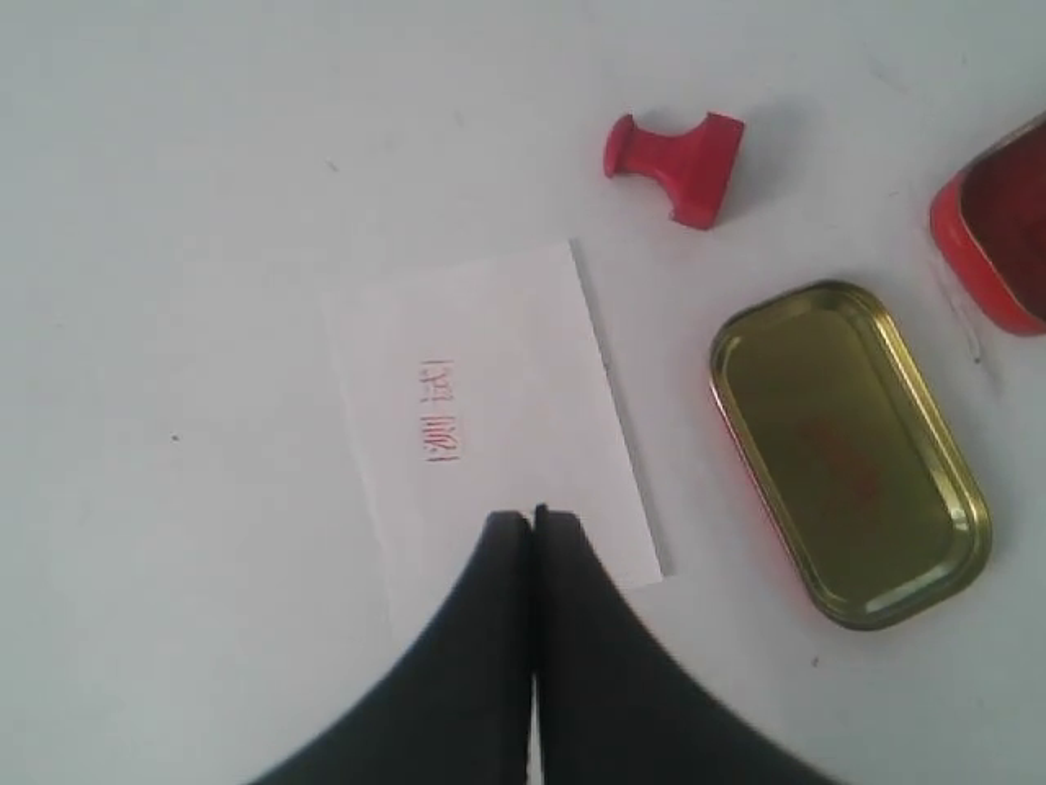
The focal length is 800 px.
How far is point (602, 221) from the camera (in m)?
0.347
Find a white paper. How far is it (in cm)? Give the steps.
Location: (481, 404)
Opposite edges: (362, 468), (614, 410)
Apparent span = sqrt((614 - 362)^2 + (468 - 410)^2) = 259 px
Actual span: about 10.4 cm
Distance = focal length * actual span / apparent span = 800 * 10.4 / 259 = 32.1 cm
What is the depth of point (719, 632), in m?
0.320
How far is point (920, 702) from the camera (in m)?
0.323
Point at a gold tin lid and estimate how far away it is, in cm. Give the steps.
Location: (873, 499)
Opposite edges: (773, 299), (926, 605)
Apparent span = sqrt((926 - 773)^2 + (605 - 299)^2) = 342 px
Actual span: about 13.7 cm
Distance = focal length * actual span / apparent span = 800 * 13.7 / 342 = 32.0 cm
